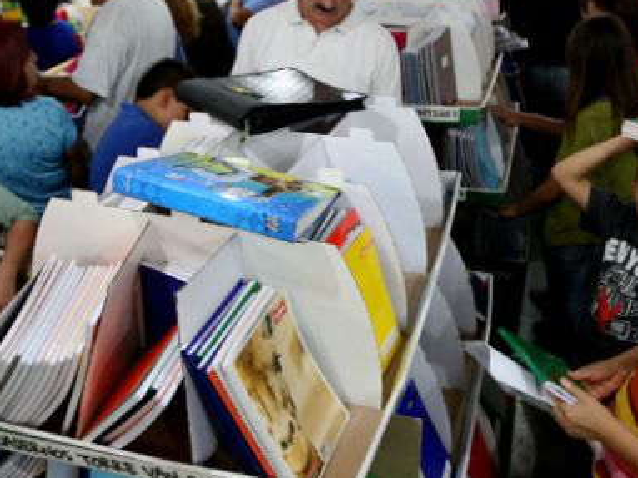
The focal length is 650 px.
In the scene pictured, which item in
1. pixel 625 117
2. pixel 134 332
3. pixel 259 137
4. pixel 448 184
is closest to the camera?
pixel 134 332

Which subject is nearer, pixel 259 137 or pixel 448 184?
pixel 259 137

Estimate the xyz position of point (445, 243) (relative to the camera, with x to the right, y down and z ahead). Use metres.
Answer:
(0.34, 0.01, 1.76)

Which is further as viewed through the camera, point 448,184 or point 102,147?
point 102,147

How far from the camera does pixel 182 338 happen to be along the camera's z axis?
1.07 metres

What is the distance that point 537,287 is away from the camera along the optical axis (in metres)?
4.24

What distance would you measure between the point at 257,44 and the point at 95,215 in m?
1.85

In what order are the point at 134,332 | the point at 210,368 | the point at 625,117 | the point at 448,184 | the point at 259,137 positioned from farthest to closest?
the point at 625,117
the point at 448,184
the point at 259,137
the point at 134,332
the point at 210,368

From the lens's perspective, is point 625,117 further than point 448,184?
Yes

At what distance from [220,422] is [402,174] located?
2.30 ft

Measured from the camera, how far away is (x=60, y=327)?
1240mm

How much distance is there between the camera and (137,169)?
4.20 feet

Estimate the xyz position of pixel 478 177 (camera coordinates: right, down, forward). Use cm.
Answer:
(75, -29, 301)

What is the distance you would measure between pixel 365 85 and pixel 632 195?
115 centimetres

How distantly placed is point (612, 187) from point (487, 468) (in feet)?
3.85

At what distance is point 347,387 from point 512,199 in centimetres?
234

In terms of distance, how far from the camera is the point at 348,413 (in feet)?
4.22

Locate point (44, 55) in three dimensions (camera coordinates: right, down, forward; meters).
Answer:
(-1.83, -1.23, 4.38)

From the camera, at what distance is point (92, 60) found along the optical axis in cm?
321

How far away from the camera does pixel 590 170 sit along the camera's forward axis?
238 centimetres

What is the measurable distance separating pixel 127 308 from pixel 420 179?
901 millimetres

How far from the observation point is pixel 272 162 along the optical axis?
1.63 meters

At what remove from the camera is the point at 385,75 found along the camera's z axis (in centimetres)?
273
